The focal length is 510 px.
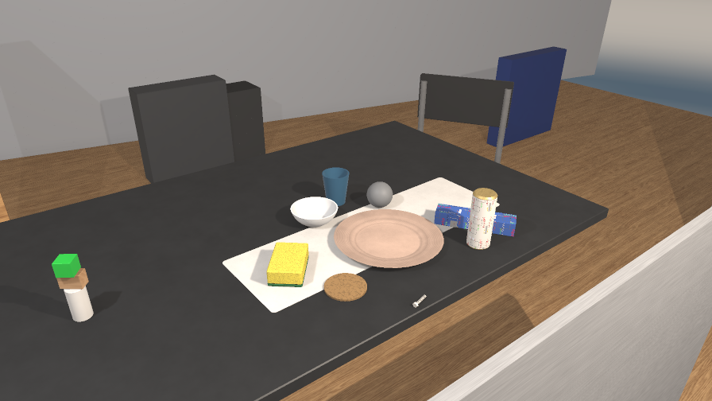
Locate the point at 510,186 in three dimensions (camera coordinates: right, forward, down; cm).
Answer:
(43.5, 144.8, -3.9)

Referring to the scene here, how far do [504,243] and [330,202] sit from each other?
427mm

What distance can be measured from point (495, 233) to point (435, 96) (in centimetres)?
130.9

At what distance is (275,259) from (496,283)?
5.173 ft

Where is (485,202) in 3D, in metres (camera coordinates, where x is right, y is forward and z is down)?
(0.278, 1.100, 0.004)

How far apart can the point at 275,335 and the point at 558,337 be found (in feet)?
1.598

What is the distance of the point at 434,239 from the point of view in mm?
1174

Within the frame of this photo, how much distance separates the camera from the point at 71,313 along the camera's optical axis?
3.055 ft

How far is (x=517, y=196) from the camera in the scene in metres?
1.397

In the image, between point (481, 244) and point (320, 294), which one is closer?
point (320, 294)

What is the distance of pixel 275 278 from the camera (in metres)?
1.024

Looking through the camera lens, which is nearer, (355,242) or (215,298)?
(215,298)

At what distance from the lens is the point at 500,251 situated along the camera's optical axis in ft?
3.792

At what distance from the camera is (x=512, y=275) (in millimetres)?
2433

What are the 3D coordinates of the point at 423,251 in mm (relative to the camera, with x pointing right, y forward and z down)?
(150, 1135, 111)

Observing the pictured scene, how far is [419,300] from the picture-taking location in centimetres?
99.1

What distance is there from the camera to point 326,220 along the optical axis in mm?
1211

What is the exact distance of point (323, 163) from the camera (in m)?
1.573

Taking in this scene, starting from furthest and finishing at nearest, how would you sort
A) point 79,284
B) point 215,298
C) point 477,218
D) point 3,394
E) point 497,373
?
point 477,218
point 215,298
point 79,284
point 3,394
point 497,373

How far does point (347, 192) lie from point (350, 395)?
809 millimetres

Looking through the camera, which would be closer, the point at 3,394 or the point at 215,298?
the point at 3,394

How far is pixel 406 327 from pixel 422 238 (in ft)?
0.904

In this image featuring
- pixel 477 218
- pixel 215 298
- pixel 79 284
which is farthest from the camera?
pixel 477 218
